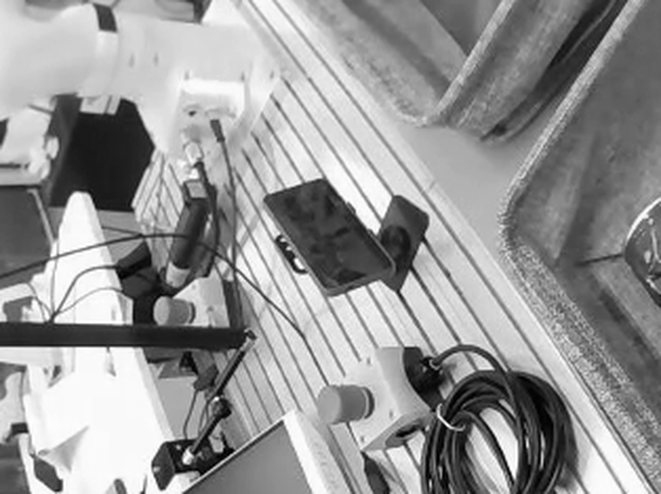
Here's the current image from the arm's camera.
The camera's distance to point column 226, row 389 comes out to 38.7 inches.
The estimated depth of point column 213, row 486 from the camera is 33.3 inches.
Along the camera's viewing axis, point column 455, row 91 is 16.2 inches out.
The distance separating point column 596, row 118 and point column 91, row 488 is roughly 39.4 inches.
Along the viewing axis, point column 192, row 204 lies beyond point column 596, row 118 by 26.5 inches.
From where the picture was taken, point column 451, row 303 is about 28.1 inches away.
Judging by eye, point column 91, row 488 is 43.6 inches from the camera.
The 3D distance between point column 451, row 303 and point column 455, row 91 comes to 13.2 inches.
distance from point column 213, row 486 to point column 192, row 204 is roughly 15.2 inches
